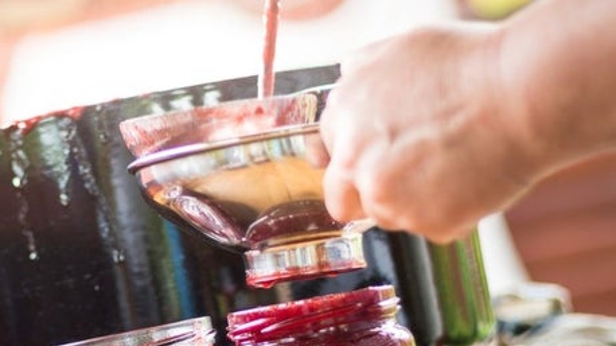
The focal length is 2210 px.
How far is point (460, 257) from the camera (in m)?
1.09
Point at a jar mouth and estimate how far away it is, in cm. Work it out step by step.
Pixel: (311, 314)
Endpoints: (227, 330), (398, 298)
Size in the image = sqrt((398 - 227)**2 + (330 - 298)**2) = 174 px
Physical size ~ 7.2 cm
Distance = focal length * physical size / size in the image = 2210 * 7.2 / 174 = 91.4 cm
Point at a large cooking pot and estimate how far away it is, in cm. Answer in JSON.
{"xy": [100, 238], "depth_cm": 102.3}
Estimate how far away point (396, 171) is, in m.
0.83
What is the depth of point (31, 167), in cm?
103.4
